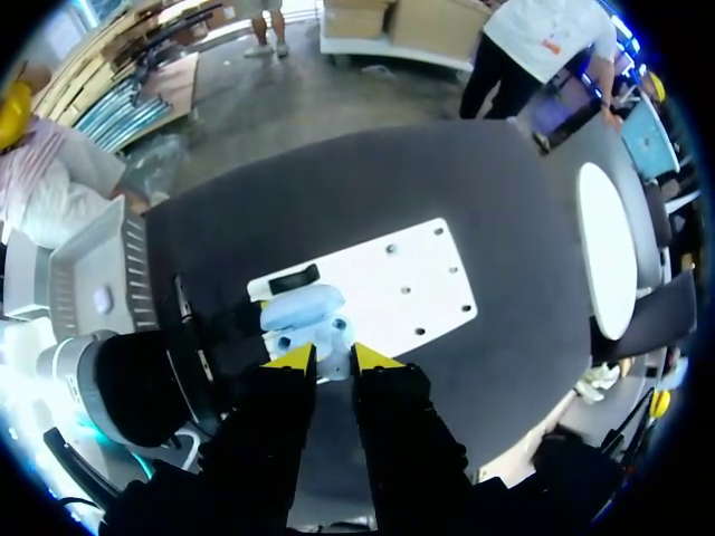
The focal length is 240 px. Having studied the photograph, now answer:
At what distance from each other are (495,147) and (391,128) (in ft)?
0.751

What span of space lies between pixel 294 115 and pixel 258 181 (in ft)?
3.532

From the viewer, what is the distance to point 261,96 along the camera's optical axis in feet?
3.811

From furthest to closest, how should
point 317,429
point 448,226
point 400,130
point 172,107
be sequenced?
point 172,107, point 400,130, point 448,226, point 317,429

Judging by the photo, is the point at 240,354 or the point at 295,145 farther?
the point at 295,145

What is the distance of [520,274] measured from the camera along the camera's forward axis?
330 millimetres

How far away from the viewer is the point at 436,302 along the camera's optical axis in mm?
307

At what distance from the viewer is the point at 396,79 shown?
3.965ft

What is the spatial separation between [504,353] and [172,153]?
1753mm

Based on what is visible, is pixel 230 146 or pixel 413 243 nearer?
pixel 413 243

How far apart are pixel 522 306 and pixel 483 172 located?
25.1 cm

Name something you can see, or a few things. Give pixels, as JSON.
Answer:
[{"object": "box", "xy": [132, 274]}]

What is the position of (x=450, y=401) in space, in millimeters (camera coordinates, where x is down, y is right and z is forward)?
(217, 165, 290)

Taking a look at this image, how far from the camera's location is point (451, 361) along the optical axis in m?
0.300

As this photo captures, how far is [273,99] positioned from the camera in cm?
115.6

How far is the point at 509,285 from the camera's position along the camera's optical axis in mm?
325

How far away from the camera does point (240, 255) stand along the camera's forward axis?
307 mm

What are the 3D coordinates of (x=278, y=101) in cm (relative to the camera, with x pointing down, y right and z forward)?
(-96.5, -39.1, 115.5)
